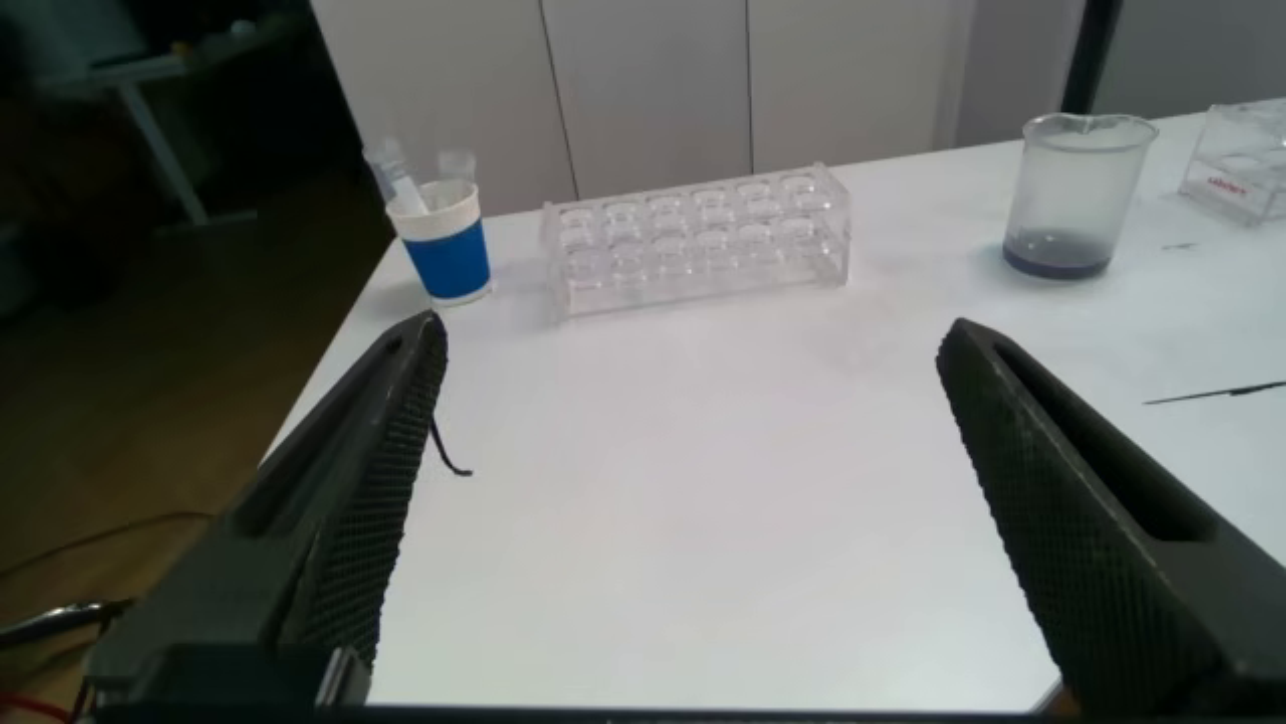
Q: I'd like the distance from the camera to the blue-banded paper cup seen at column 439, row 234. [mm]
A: 530 millimeters
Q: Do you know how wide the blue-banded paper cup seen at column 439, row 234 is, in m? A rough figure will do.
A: 0.06 meters
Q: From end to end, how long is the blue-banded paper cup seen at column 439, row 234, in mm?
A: 103 millimeters
